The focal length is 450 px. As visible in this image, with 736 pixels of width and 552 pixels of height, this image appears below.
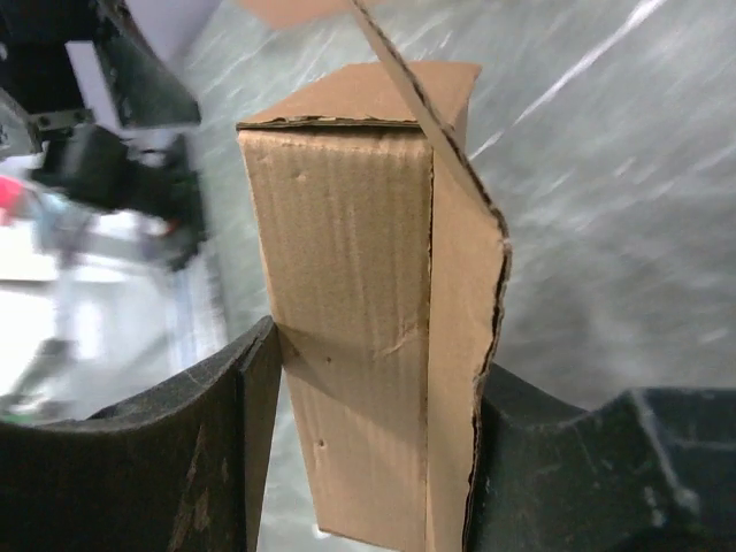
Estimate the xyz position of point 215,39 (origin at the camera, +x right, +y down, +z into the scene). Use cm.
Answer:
(-22.2, -32.2, 61.9)

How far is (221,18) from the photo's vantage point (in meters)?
0.620

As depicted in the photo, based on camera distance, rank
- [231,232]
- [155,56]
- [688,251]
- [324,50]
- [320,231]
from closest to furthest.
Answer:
[320,231], [688,251], [155,56], [324,50], [231,232]

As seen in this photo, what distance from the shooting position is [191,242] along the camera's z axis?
1.727 feet

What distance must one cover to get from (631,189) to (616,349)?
8.2 centimetres

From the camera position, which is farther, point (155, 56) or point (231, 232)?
point (231, 232)

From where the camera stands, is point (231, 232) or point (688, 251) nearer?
point (688, 251)

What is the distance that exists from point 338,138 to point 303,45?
1.398ft

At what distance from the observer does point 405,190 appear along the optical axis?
0.097m

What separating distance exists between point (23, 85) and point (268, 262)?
0.724 feet

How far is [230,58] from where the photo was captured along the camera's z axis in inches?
22.68

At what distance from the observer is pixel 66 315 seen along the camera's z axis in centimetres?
86.3

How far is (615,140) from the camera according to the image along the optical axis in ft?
0.789

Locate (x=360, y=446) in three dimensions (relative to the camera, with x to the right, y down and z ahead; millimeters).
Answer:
(-5, 54, 141)

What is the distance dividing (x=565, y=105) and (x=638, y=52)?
43 mm

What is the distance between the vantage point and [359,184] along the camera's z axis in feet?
0.327

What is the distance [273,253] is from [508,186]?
0.199m

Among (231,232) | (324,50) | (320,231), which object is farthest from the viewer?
(231,232)

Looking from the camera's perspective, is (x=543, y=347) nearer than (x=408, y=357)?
No

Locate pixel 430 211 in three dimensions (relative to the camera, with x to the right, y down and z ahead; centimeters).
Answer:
(1.2, -1.3, 9.8)

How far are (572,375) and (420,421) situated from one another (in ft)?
0.453

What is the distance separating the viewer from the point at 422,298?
110mm

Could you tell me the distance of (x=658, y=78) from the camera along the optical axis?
23.2 centimetres
